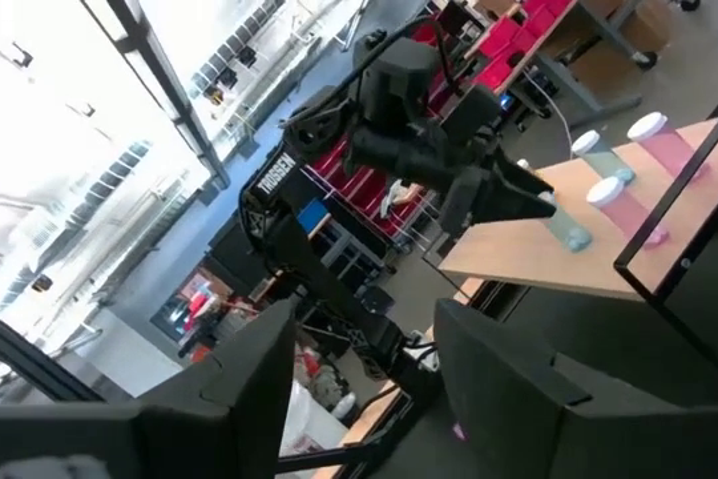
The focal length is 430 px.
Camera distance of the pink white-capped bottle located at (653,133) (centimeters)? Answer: 34.4
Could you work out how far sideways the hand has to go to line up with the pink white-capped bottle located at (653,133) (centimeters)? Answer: 25.7 to the right
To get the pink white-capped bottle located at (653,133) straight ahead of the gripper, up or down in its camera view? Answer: up
